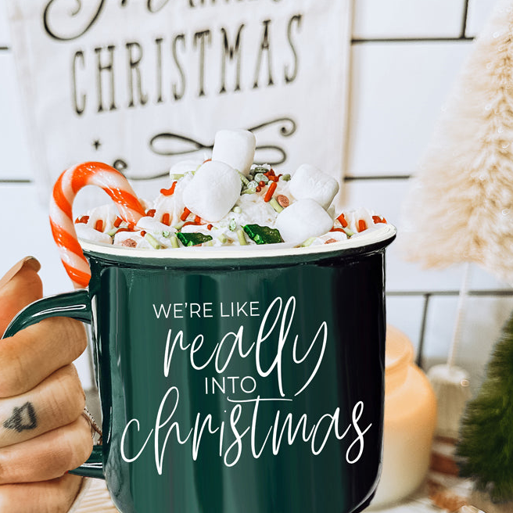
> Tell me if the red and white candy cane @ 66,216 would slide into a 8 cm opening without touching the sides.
Yes
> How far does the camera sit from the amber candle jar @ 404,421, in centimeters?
40.7 cm
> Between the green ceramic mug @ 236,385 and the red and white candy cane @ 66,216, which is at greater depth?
The red and white candy cane
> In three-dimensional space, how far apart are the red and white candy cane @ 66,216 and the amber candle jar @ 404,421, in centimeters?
18.8 cm
